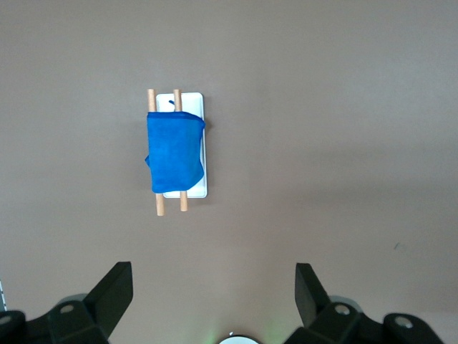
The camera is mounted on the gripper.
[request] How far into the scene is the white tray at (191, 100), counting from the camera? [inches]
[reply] 24.3in
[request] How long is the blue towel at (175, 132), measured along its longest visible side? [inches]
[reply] 5.9in
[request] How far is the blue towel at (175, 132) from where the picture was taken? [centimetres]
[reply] 52.2cm
